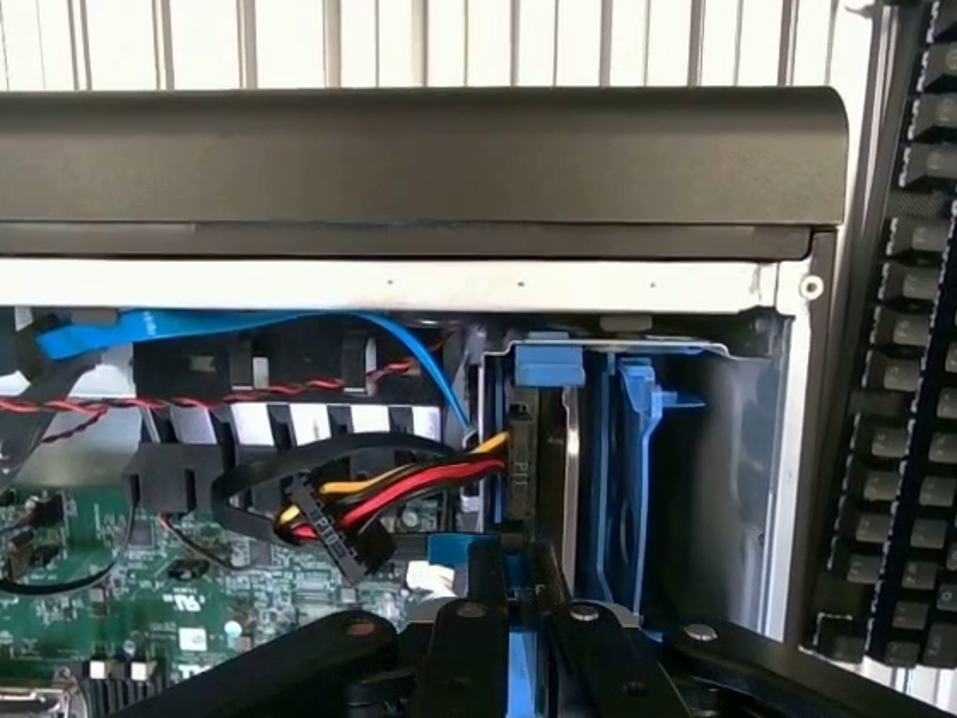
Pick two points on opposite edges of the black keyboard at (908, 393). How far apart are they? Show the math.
Actual size ≈ 24.6 cm
Endpoints: (908, 100), (908, 665)
Size in pixels = 665 - 100 = 565 px
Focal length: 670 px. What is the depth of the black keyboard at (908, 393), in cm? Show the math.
Distance = focal length * actual size / size in pixels = 670 * 24.6 / 565 = 29.2 cm
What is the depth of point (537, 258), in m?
0.146
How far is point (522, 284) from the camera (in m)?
0.145
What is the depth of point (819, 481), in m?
0.312
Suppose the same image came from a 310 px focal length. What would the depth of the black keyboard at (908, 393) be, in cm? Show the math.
Distance = focal length * actual size / size in pixels = 310 * 24.6 / 565 = 13.5 cm
